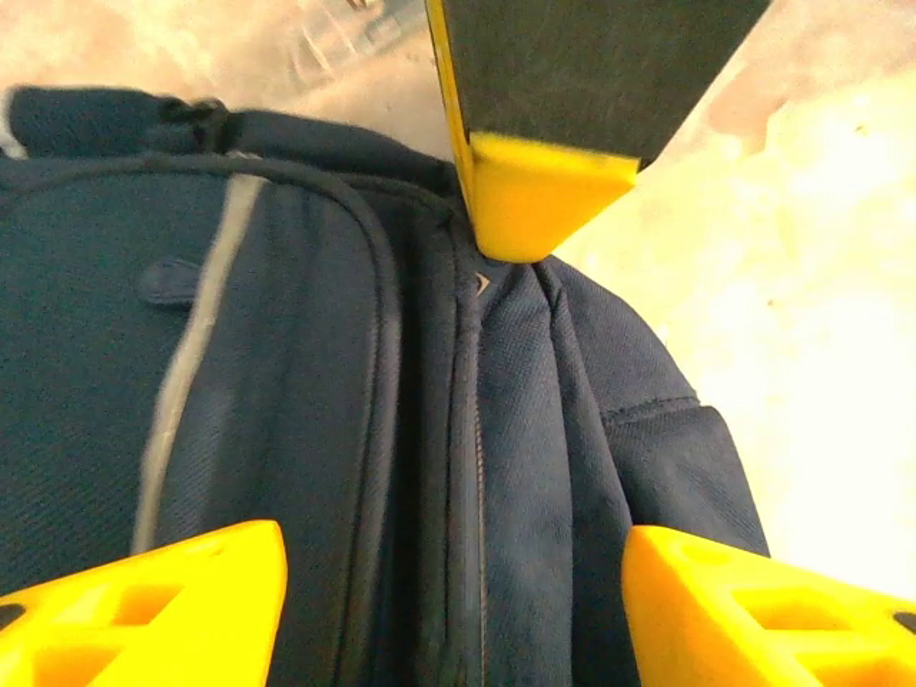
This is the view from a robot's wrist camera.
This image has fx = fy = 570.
What's the approach-axis offset to the bag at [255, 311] from the fingertips, in centimeters? Leave out the unit.
=> 5.9
Relative to the hand, does the bag fall on the left or right?
=> left
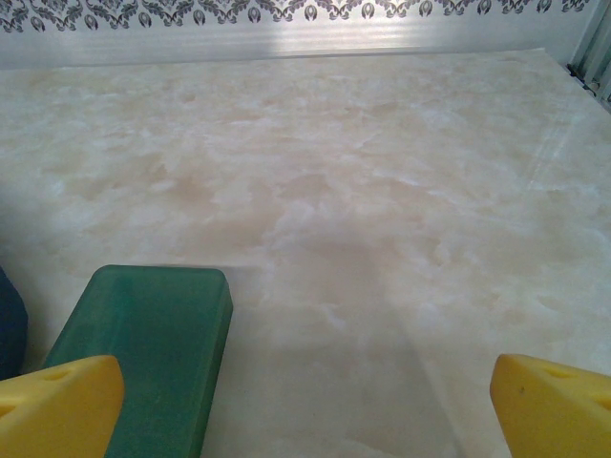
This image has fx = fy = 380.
What's the approach-axis offset to the navy fabric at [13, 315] from the fingertips, in centimeters? Leave out the unit.
=> 8.2
Relative to the hand, does the navy fabric fall on the left or right?
=> left
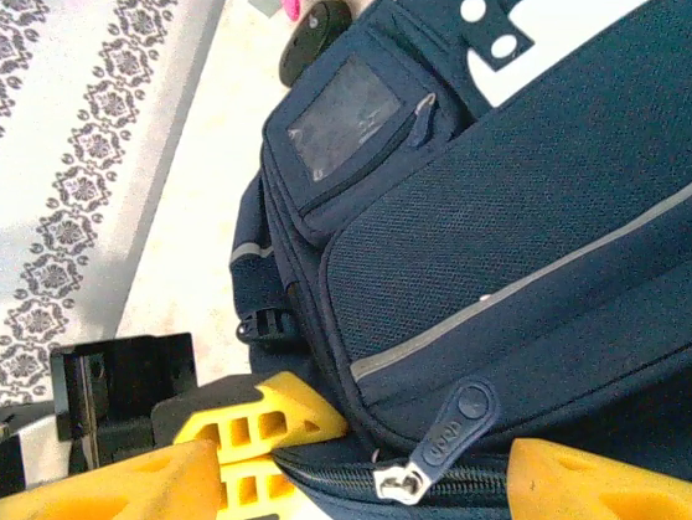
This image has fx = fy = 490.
What's the approach-axis offset to the zip at [417, 125] from the fingertips, in centimeters? Leave out the unit.
=> 23.2
Relative to the hand, does the zip at [417, 125] fall on the left or right?
=> right
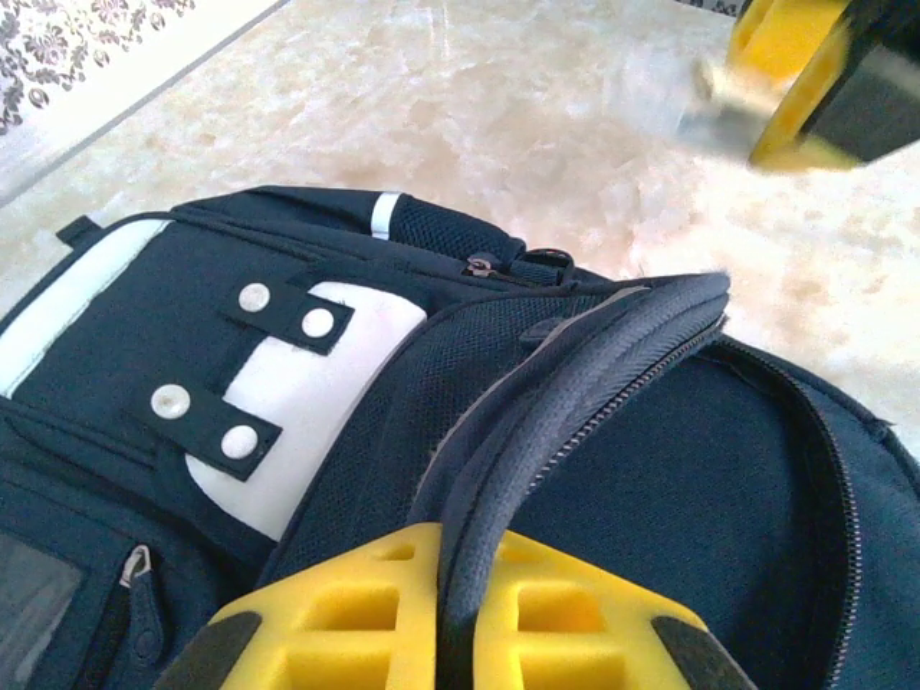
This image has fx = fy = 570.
What's the approach-axis offset to the zip at [132, 614] from the fingertips, in centimeters? Leave out the unit.
=> 6.1
Relative to the hand, does the zip at [132, 614] fall on the left or right?
=> left
